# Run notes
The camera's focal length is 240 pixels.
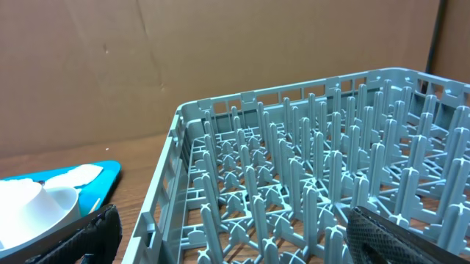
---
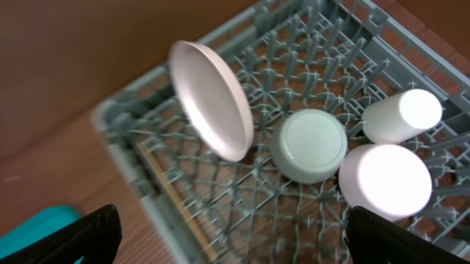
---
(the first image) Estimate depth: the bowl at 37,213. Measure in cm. 30.8 centimetres.
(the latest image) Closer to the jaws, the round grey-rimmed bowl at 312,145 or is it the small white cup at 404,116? The round grey-rimmed bowl.
